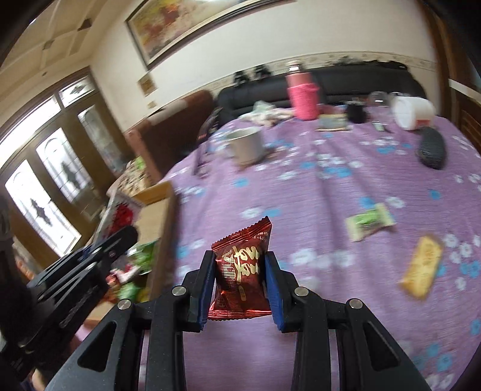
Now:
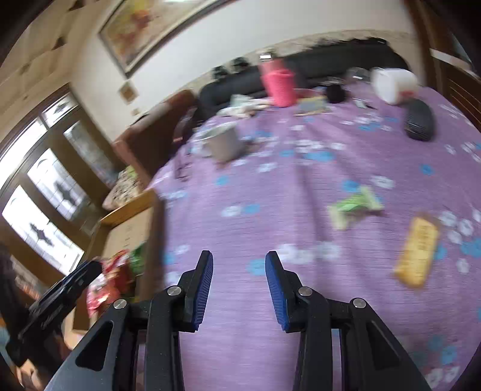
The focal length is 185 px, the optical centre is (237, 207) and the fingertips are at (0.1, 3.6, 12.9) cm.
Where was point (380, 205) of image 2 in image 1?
[393, 222]
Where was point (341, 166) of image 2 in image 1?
[358, 183]
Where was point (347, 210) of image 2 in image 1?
[362, 223]
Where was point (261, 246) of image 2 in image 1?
[282, 249]
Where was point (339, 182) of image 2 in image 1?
[356, 197]
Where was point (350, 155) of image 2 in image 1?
[366, 174]
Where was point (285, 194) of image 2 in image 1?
[305, 202]
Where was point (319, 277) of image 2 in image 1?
[334, 282]
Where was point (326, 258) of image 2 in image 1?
[342, 265]
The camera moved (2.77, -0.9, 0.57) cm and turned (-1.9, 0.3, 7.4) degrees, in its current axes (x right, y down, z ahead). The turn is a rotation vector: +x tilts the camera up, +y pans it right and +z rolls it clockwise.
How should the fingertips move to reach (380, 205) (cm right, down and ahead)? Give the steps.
Match in image 1: (393, 222)
Lens distortion: too large to triangulate
Depth ≈ 16.4 cm
Right of the camera ≈ 16.4 cm
Down from the camera ≈ -0.3 cm
From the fingertips = (right, down, depth) - fingertips = (16.4, -0.3, 16.4) - (0.1, 3.6, 12.9) = (16.3, -3.9, 3.5) cm
Is that point where the fingertips would close? no
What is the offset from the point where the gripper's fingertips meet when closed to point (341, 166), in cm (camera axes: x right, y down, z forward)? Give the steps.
Match in image 1: (358, 183)
Lens distortion: too large to triangulate
Depth ≈ 22.7 cm
Right of the camera ≈ 14.7 cm
Down from the camera ≈ -5.8 cm
From the fingertips = (right, down, depth) - fingertips = (14.7, -5.8, 22.7) - (0.1, 3.6, 12.9) = (14.6, -9.4, 9.8) cm
Is that point where the fingertips would close? no
